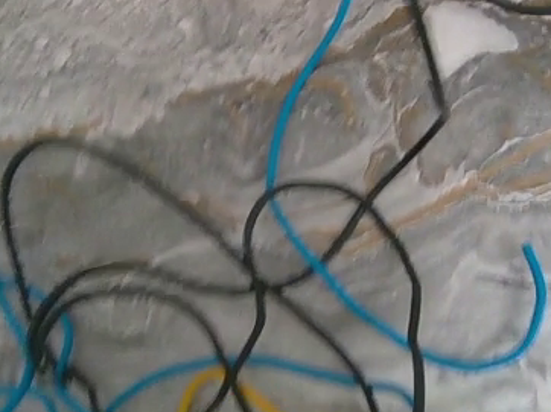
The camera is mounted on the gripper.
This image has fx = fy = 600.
the spot at pixel (550, 380) camera distance	11.8 centimeters.
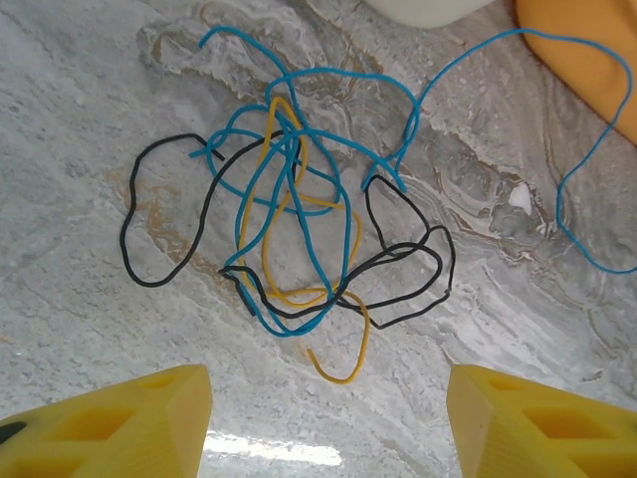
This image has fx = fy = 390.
the spot at pixel (49, 171) camera distance	14.2 centimeters.
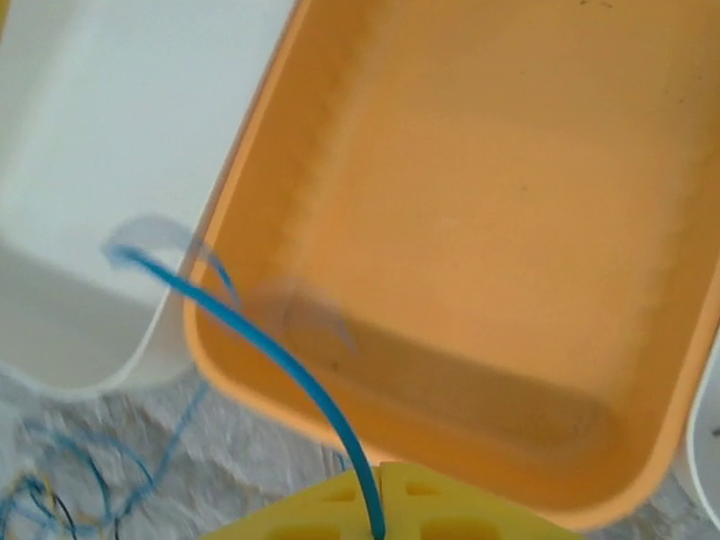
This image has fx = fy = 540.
the spot at pixel (468, 170) camera distance	33.2 centimeters.
